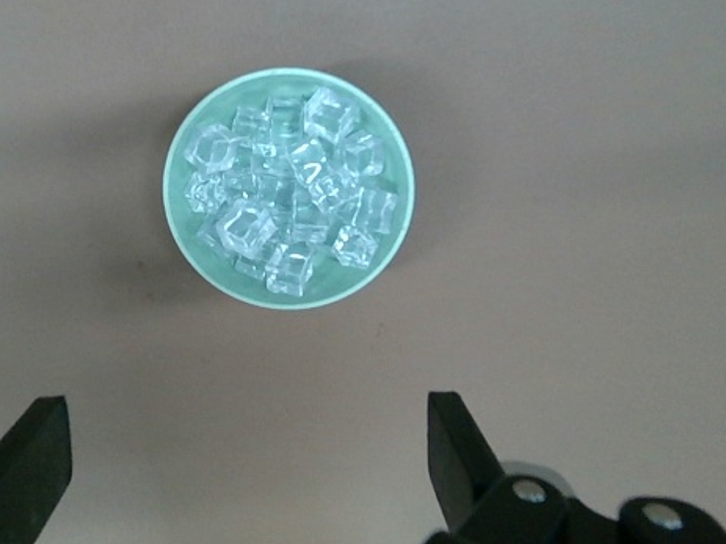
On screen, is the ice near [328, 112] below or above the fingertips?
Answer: above
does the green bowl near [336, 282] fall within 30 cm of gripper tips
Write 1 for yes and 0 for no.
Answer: 1
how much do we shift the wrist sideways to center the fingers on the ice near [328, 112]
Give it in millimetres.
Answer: right 33 mm
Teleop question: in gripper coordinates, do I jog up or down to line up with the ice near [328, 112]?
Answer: up
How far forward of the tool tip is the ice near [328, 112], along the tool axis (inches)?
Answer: 6.6 in
